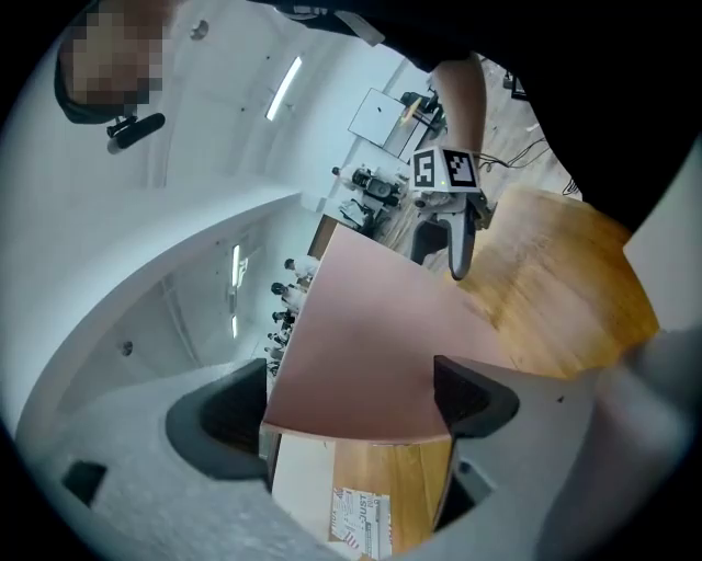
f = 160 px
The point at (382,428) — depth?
about 7.7 cm

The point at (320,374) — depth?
about 8.9 cm

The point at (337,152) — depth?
about 325.5 cm

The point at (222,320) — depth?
about 456.0 cm

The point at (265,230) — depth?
about 440.4 cm

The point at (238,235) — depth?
about 370.4 cm

